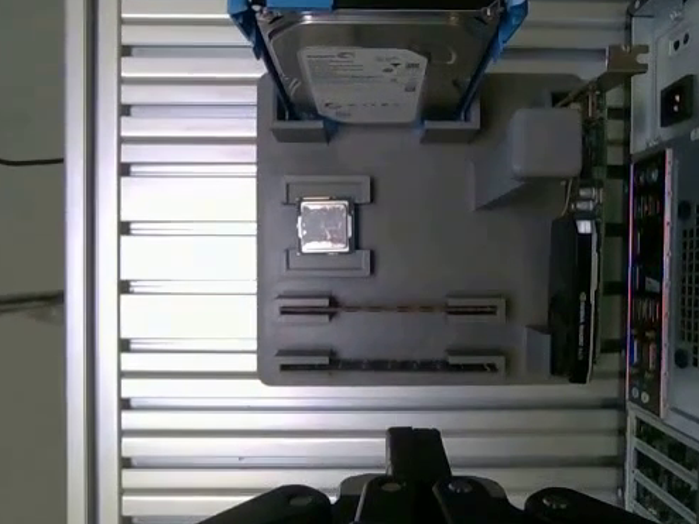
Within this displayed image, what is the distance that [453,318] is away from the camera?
0.351 m

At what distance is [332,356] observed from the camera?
14.30 inches

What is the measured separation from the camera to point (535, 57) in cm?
37.1

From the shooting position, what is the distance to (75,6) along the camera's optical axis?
0.378 metres

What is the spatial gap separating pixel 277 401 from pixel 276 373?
0.114 ft

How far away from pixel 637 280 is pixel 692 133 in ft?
0.321

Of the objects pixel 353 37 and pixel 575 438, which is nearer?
pixel 353 37

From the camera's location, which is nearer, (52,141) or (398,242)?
(398,242)

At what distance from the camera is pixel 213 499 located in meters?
0.376

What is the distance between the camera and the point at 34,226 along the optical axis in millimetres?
1194

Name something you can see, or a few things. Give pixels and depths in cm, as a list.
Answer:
- grey tray [517,338]: 36.1 cm
- processor chip [325,228]: 35.5 cm
- ram [390,308]: 36.3 cm
- hard drive [367,64]: 26.5 cm
- expansion card [571,295]: 29.6 cm

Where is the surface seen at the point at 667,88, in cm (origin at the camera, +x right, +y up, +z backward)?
(19.5, 10.7, -33.4)

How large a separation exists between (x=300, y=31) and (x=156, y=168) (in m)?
0.186

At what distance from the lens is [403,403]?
1.219ft

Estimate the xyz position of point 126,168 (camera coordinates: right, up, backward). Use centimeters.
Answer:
(-15.0, 6.2, -38.2)

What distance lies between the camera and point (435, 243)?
363 millimetres

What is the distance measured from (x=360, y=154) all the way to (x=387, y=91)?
0.070 m
